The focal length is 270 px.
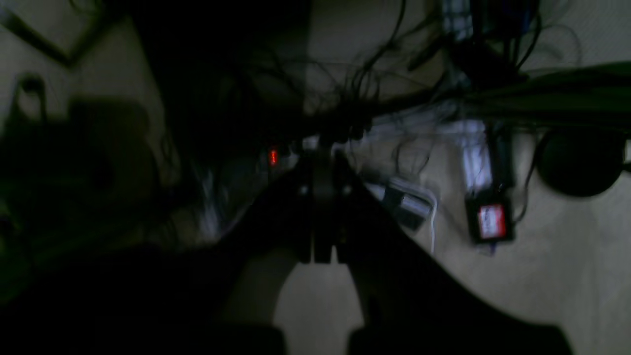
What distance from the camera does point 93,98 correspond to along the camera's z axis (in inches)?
39.57

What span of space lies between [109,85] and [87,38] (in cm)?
17.9

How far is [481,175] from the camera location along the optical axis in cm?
70.0

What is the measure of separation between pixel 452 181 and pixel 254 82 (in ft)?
2.183

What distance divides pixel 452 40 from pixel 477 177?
35.3 cm

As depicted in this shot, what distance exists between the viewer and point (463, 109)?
631 millimetres

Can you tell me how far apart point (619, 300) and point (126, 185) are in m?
1.663

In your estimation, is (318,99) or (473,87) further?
(318,99)

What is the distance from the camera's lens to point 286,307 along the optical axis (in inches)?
37.92

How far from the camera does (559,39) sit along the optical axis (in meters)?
0.656

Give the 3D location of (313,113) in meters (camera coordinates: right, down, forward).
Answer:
(-0.021, -0.204, 0.820)

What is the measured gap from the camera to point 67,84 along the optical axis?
1.022 meters

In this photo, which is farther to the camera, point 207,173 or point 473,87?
point 207,173

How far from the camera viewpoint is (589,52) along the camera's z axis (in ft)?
2.120

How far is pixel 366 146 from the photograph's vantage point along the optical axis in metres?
0.800

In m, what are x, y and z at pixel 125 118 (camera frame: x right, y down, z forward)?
(-0.724, -0.232, 0.988)

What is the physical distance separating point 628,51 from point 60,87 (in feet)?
5.944

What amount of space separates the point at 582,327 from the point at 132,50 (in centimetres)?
167.9

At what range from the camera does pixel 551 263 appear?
750 millimetres

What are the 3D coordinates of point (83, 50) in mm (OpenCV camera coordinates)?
(-873, -480, 970)
